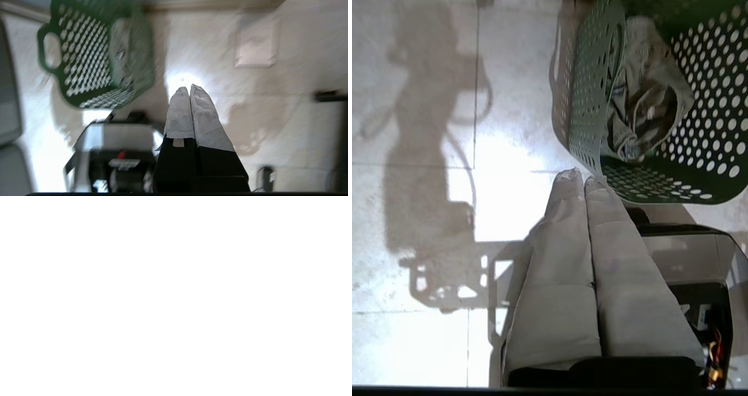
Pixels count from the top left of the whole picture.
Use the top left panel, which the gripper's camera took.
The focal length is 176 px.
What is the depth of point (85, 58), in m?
0.684
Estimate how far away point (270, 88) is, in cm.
75.0
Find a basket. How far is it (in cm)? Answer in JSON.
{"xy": [81, 68], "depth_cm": 66.3}
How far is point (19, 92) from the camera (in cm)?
98.7
